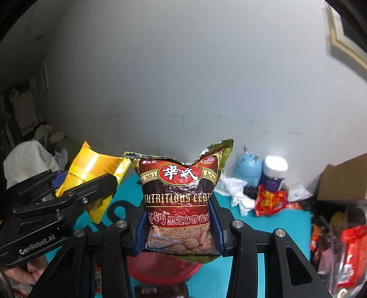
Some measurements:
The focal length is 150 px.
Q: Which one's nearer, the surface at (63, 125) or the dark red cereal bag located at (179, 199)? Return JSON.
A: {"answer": "dark red cereal bag located at (179, 199)"}
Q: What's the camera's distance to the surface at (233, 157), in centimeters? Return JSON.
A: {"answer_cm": 44.6}
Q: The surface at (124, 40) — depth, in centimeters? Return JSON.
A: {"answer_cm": 43.1}
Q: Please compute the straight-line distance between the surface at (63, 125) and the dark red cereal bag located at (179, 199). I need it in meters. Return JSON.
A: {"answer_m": 1.754}
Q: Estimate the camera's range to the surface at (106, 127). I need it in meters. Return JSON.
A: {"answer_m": 0.733}
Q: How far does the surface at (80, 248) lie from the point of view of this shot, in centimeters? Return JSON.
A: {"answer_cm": 4.5}
